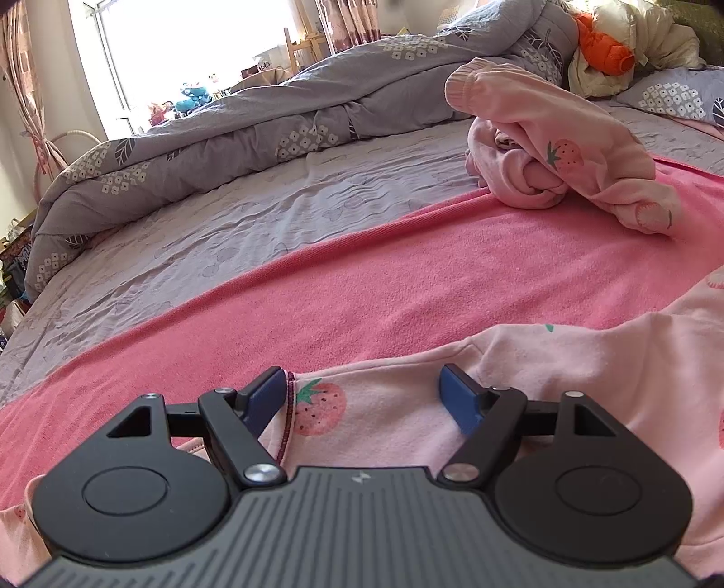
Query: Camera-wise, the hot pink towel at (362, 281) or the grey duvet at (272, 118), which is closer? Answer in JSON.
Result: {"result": "hot pink towel"}
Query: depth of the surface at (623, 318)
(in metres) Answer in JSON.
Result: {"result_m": 0.150}
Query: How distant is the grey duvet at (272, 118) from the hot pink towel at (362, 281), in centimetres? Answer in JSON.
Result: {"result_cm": 58.0}
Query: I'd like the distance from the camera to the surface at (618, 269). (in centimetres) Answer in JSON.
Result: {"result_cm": 18.4}
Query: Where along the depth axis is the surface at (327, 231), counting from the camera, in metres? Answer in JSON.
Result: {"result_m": 0.340}
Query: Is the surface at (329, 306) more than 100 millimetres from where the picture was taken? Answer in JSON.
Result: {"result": true}
